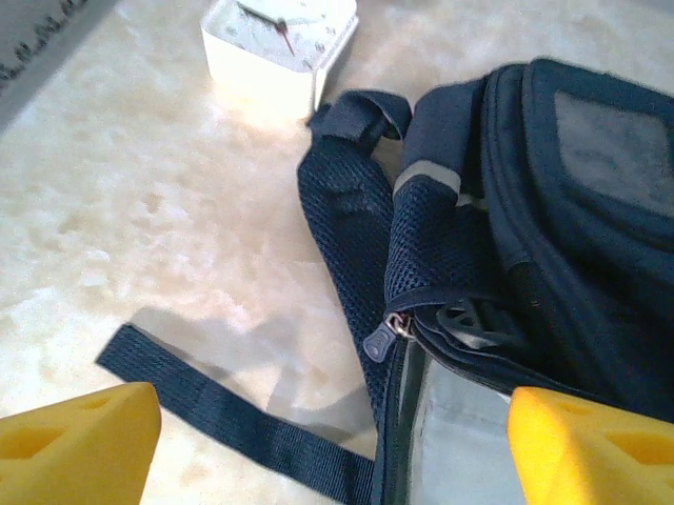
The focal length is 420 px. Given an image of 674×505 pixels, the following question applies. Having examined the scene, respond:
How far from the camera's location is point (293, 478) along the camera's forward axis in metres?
0.209

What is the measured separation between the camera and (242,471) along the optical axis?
8.23 inches

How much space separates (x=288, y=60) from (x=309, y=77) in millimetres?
21

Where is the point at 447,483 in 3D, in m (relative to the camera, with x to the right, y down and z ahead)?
(0.054, 0.105, 0.189)

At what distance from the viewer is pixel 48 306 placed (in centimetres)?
22.7

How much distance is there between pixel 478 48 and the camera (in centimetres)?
34.1

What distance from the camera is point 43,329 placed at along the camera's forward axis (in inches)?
8.76

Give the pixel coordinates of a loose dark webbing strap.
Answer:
(221, 418)

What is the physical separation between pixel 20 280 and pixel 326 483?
20.2 centimetres

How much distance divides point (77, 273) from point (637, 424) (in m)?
0.259

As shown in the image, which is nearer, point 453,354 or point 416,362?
point 453,354

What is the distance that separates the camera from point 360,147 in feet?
0.798

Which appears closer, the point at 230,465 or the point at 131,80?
the point at 230,465

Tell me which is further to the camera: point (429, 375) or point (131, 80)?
point (131, 80)

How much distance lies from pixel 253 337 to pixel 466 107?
18.2cm

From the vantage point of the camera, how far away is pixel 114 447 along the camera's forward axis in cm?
7.7

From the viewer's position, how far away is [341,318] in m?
0.245

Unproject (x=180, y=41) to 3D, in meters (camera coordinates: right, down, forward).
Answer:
(-0.112, -0.160, 0.306)
